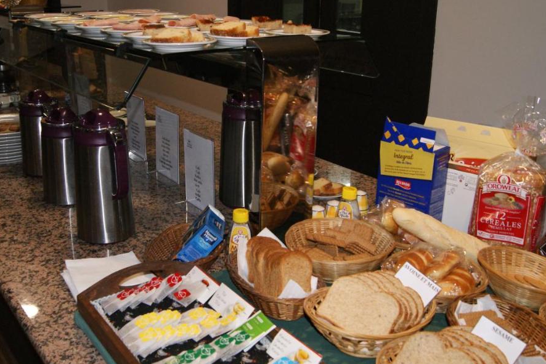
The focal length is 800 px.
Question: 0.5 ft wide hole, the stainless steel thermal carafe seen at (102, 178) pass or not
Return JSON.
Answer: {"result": true}

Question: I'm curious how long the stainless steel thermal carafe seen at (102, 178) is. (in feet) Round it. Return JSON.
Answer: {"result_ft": 1}

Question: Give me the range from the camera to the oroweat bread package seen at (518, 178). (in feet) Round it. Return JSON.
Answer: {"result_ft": 5}

